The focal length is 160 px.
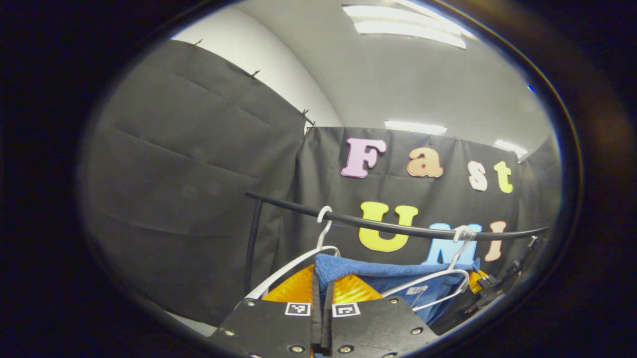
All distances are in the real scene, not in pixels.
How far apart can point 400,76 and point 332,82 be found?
97.9 cm

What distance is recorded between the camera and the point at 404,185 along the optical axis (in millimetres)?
843

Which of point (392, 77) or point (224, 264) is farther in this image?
point (392, 77)

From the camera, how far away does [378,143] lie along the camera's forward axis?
0.992 metres

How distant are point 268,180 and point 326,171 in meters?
0.373

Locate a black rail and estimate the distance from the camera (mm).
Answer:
[397,229], 222 mm

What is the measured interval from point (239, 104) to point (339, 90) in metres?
1.813

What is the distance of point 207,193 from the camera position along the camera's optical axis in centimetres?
59.7

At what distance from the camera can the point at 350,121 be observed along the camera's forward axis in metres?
2.819

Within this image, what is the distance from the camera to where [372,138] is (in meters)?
1.031

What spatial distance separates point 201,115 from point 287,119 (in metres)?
0.671

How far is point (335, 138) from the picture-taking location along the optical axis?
1.117 metres

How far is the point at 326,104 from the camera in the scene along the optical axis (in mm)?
2094

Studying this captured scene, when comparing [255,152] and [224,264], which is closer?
[224,264]

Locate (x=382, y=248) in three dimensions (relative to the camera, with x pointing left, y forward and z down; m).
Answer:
(-0.344, 0.737, 0.411)

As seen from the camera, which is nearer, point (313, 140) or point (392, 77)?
point (313, 140)

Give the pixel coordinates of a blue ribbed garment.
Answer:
(393, 279)

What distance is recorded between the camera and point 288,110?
43.57 inches

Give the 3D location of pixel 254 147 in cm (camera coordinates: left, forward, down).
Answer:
(37.6, 85.1, -22.0)
